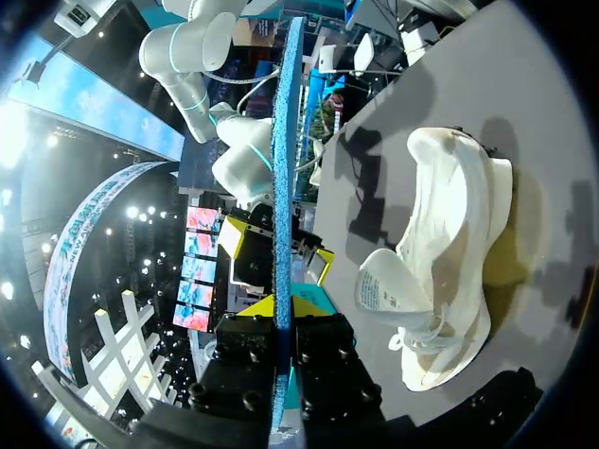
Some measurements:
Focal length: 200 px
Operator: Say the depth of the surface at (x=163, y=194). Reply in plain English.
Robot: Maybe 4.9 m.
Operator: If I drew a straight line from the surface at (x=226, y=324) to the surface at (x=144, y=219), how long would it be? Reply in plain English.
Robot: 6.0 m or so.
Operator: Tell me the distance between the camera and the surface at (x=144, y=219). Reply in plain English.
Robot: Roughly 4.3 m from the viewpoint.
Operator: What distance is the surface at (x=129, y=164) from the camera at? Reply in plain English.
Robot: The camera is 3.5 m from the surface at (x=129, y=164).
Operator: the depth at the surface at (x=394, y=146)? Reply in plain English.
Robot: Maybe 0.4 m.
